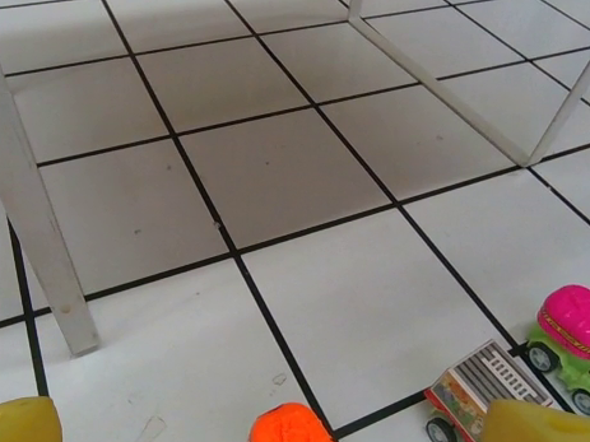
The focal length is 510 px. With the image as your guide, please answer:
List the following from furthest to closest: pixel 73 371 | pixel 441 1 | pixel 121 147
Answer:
pixel 441 1, pixel 121 147, pixel 73 371

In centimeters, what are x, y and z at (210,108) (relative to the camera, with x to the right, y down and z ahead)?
(-5.6, -7.4, 33.4)

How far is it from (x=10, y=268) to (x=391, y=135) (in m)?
0.238

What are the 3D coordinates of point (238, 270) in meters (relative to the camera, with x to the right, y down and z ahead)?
(-0.028, 0.025, 0.248)

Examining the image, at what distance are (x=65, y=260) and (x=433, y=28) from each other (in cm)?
38.4

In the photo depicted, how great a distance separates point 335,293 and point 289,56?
21.7cm

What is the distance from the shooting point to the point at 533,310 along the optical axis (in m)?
0.253

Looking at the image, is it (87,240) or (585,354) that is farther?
(87,240)

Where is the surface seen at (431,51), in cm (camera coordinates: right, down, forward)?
(11.0, -13.7, 41.9)

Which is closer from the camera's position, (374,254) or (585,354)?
(585,354)

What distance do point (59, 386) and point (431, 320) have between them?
0.168 meters

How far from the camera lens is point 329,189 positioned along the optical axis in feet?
0.967

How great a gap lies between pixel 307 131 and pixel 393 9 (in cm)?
20.4

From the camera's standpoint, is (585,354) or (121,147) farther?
(121,147)

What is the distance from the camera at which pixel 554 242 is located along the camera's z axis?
0.287m

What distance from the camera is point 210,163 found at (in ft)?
0.977

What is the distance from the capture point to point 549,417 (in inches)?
3.18

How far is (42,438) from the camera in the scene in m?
0.083

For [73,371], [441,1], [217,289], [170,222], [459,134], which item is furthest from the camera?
[441,1]

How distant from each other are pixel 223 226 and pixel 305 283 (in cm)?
5.4

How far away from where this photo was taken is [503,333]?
24.1 centimetres

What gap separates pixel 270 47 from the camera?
0.395 m

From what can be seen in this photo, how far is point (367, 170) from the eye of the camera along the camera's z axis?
0.310 m
